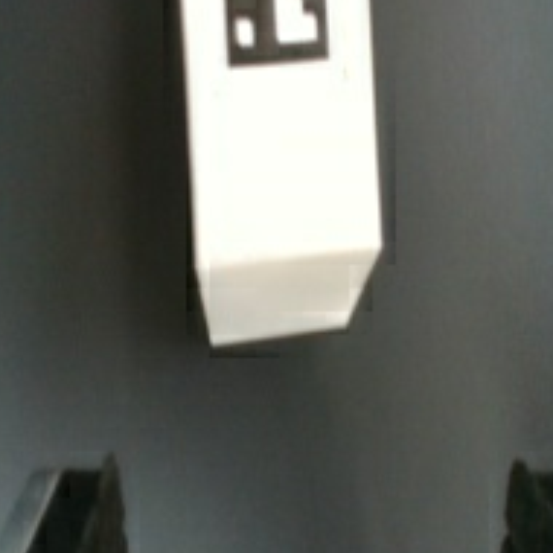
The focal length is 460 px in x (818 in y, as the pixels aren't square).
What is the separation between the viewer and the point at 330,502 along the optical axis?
0.121 meters

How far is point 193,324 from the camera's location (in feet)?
0.397

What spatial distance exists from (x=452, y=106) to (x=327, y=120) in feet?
0.181

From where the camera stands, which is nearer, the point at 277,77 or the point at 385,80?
the point at 277,77

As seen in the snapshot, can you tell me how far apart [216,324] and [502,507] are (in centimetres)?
8.1

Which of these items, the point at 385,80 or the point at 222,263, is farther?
the point at 385,80

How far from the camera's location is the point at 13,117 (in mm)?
120

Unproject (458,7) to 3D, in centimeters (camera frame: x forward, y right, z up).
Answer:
(12.9, 5.1, 4.3)

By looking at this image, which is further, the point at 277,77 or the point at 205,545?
the point at 205,545

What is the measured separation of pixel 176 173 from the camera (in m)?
0.122

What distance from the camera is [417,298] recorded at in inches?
4.89

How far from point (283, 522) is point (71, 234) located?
6.9 cm

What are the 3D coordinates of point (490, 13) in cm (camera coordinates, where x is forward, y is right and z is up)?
(12.9, 6.1, 4.2)

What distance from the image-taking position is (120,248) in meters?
0.120

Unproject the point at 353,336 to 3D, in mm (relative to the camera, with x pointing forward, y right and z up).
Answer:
(123, 21, -9)

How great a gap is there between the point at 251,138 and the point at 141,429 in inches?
2.22

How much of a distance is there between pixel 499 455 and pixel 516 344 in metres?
0.018

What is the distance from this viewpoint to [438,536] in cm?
12.2

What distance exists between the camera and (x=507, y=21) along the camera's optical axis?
0.129 meters

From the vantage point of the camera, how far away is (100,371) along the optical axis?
11.9 centimetres

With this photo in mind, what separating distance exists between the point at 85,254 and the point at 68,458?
2.9cm
